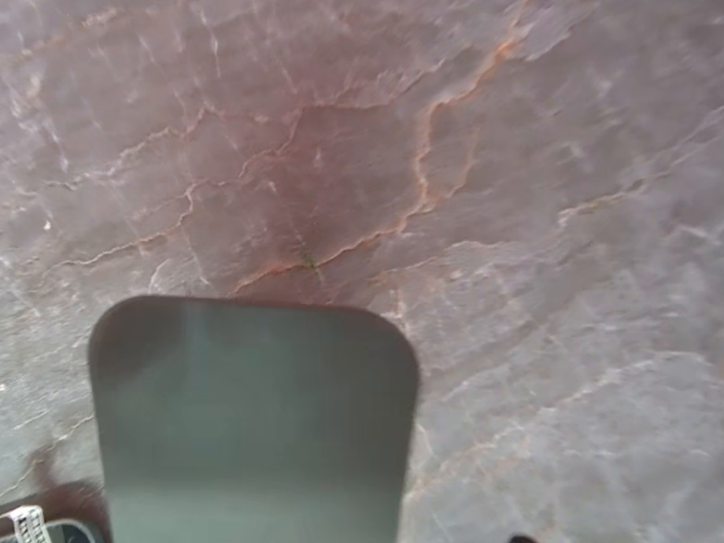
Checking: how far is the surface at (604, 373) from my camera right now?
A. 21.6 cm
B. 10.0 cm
A
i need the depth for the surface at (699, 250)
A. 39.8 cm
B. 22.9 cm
B
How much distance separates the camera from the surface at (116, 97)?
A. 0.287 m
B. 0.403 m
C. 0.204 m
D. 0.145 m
C
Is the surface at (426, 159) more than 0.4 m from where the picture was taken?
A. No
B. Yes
A
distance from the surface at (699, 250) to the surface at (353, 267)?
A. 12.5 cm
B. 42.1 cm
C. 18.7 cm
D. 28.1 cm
A
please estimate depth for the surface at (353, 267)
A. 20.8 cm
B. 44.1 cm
A
